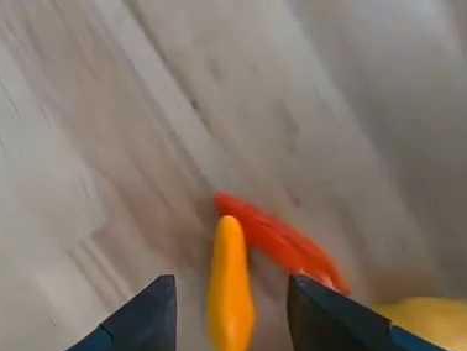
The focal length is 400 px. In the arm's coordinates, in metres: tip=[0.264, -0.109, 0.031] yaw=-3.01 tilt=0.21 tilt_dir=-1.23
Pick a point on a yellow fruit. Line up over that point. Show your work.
Yellow fruit: pixel (452, 334)
Going straight down, the gripper lands at: (236, 263)
Offset right in the picture ≈ 0.061 m
Offset up in the picture ≈ -0.014 m
Picture right, in the arm's axes = (cos(yaw), sin(yaw)) = (cos(-3.01), sin(-3.01)) = (-0.991, -0.131)
Picture up, in the arm's axes = (-sin(yaw), cos(yaw)) = (0.131, -0.991)
Move = offset right · picture right + offset up · picture up = 0.061 · (-0.991, -0.131) + (-0.014) · (0.131, -0.991) = (-0.062, 0.006) m
Target = tip + move = (0.264, -0.109) + (-0.062, 0.006) = (0.202, -0.103) m
Length of the move = √((-0.062)² + 0.006²) = 0.062 m
Lined up before the move (within 0.02 m)? 0.062 ≥ 0.02, so no
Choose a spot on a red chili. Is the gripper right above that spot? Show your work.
Red chili: pixel (282, 245)
Going straight down, the gripper lands at: (236, 263)
Offset right in the picture ≈ 0.016 m
Offset up in the picture ≈ 0.006 m
Picture right, in the arm's axes = (cos(yaw), sin(yaw)) = (cos(-3.01), sin(-3.01)) = (-0.991, -0.131)
Picture up, in the arm's axes = (-sin(yaw), cos(yaw)) = (0.131, -0.991)
Move = offset right · picture right + offset up · picture up = 0.016 · (-0.991, -0.131) + 0.006 · (0.131, -0.991) = (-0.015, -0.008) m
Target = tip + move = (0.264, -0.109) + (-0.015, -0.008) = (0.249, -0.117) m
Length of the move = √((-0.015)² + (-0.008)²) = 0.017 m
Lined up (within 0.02 m)? 0.017 < 0.02, so yes
